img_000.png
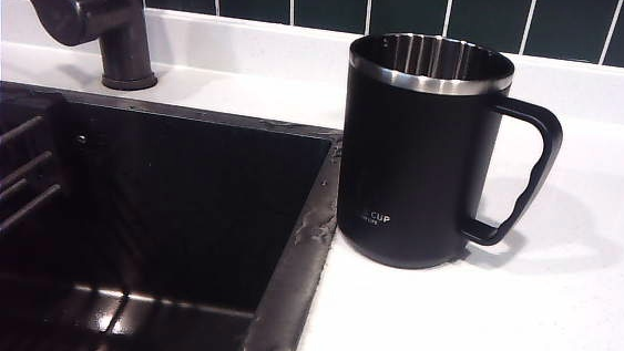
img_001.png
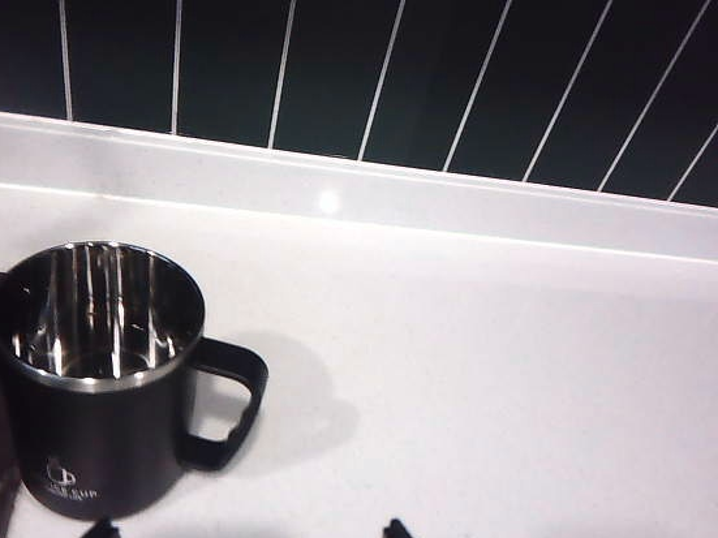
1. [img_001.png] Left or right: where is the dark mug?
left
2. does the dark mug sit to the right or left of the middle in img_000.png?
right
